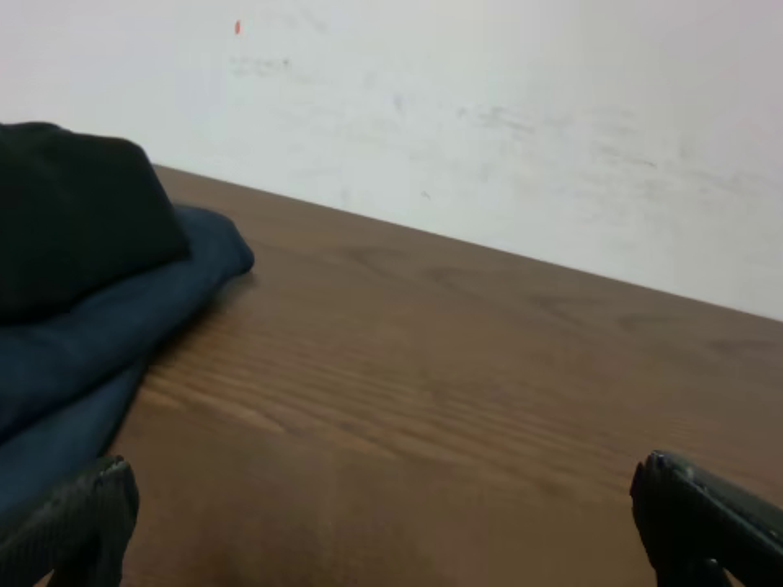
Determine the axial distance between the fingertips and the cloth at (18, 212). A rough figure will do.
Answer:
7 inches
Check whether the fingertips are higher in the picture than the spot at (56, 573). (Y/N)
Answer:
Y
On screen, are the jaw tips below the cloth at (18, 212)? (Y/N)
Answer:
Y
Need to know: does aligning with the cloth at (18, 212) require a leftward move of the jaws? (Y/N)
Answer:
Y
